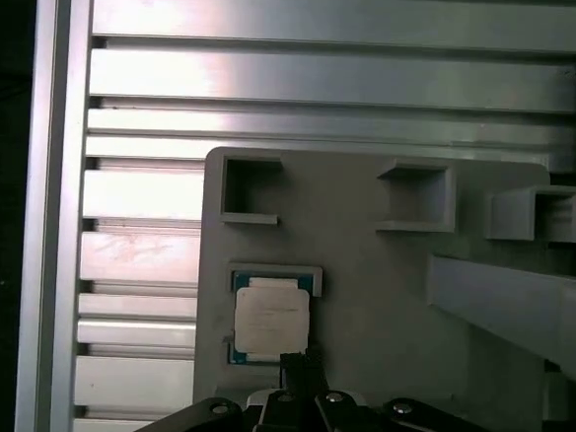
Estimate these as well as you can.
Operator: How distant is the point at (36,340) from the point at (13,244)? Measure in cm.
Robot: 102.9 cm
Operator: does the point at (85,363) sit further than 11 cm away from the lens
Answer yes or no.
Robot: Yes
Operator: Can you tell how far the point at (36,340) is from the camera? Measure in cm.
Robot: 24.5 cm
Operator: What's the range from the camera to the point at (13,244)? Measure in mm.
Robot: 1072 mm
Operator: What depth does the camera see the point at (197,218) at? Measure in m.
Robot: 0.250 m
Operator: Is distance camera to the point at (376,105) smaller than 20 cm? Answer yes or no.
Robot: No
